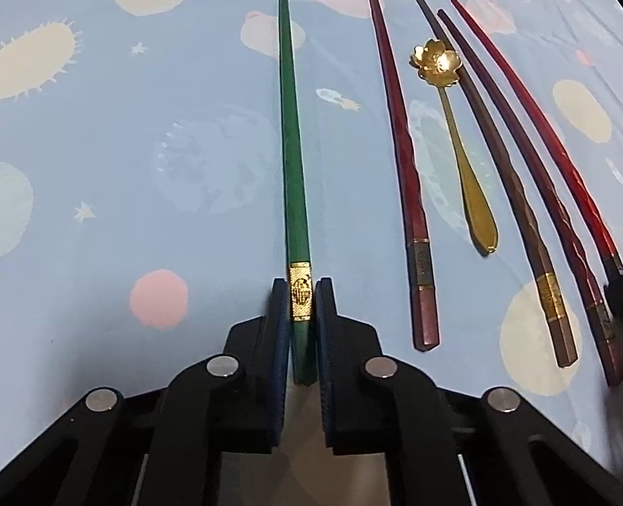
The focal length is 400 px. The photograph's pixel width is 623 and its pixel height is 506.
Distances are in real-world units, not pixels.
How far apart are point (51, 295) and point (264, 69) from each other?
0.441 feet

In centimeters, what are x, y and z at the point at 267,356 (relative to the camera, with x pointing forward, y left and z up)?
(9.2, 1.0, -2.5)

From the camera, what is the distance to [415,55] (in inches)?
7.27

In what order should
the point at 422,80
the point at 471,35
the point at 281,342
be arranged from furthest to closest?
the point at 471,35 → the point at 422,80 → the point at 281,342

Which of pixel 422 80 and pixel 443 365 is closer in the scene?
pixel 443 365

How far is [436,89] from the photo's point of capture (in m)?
0.183

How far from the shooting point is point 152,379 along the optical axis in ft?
0.373

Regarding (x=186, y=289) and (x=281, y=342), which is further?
(x=186, y=289)

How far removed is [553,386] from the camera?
5.10 inches

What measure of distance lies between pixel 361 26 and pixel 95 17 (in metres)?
0.155

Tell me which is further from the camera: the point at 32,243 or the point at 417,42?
the point at 417,42

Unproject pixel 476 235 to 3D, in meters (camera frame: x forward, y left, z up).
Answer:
(0.149, -0.065, 0.005)

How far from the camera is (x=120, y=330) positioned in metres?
0.118

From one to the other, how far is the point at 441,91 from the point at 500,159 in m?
0.047

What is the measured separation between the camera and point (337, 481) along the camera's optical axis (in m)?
0.109

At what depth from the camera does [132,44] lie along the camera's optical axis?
6.57 inches

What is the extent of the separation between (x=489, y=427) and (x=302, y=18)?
0.208 metres

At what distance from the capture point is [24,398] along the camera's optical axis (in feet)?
0.334

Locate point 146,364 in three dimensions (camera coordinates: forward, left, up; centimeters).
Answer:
(11.5, 5.1, -3.7)

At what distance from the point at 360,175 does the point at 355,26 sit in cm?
10.2

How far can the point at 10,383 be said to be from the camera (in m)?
0.102

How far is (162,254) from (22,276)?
0.056m

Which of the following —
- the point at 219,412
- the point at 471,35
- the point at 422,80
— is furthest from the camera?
the point at 471,35
